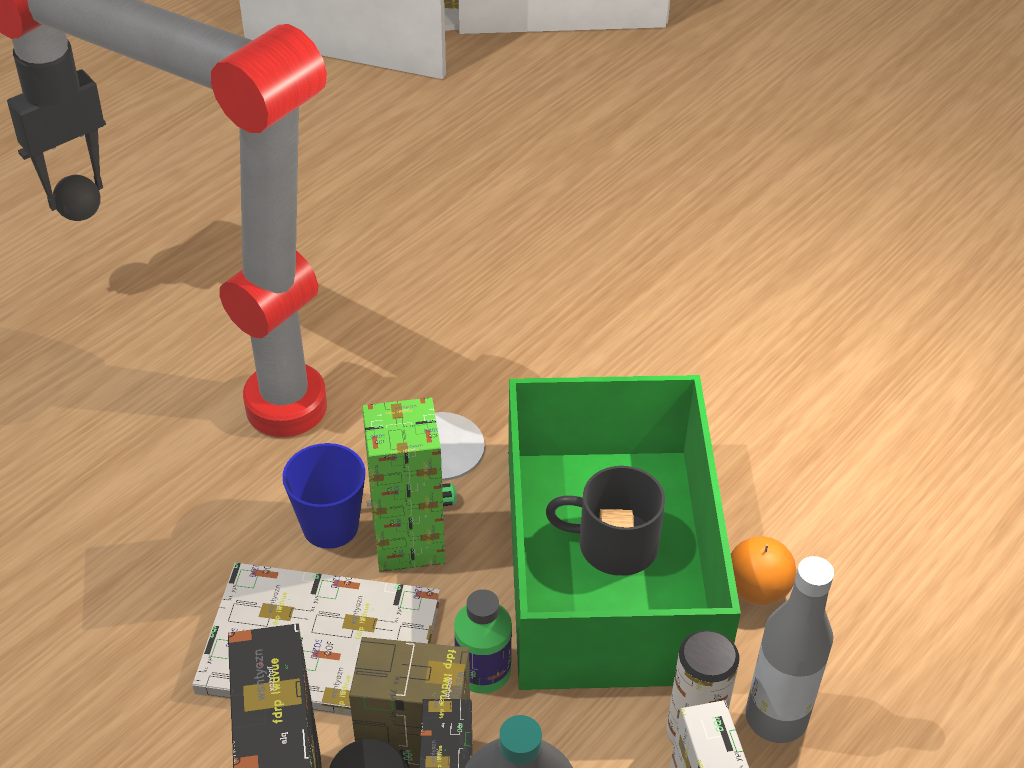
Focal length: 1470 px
The z-distance from the camera to the ball at pixel (76, 197) is 5.4 ft.
The z-distance from the camera to the can at pixel (702, 674) is 4.2 ft.
The spot at pixel (433, 497) lies at roughly 4.7 ft from the camera.
The bottle at pixel (485, 640) lies at roughly 4.4 ft from the camera.
In terms of distance to the camera, between the spot at pixel (374, 727) and the spot at pixel (334, 608) the larger belongs to the spot at pixel (334, 608).
The cup at pixel (326, 484) is at a depth of 5.1 ft.
Of the spot at pixel (350, 204) and the spot at pixel (620, 449), the one sitting further away is the spot at pixel (350, 204).
